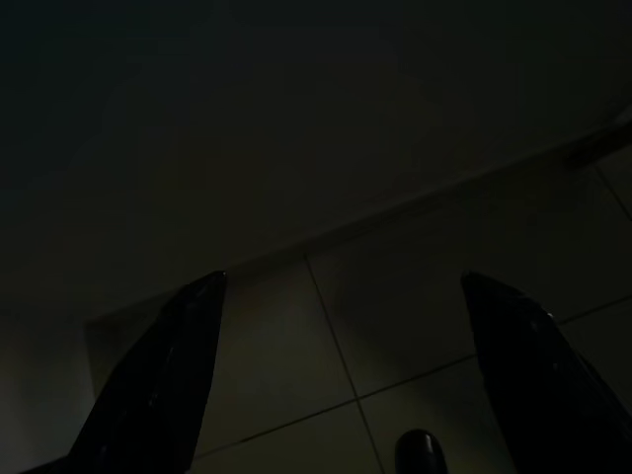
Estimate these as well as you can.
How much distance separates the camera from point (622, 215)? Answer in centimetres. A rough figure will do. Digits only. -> 74
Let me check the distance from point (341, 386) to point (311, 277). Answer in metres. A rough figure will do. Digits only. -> 0.19
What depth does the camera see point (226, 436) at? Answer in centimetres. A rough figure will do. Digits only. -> 64
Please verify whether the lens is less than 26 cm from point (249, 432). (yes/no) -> No
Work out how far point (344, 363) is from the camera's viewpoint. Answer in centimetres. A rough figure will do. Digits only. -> 67
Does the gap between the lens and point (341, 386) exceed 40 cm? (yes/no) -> Yes
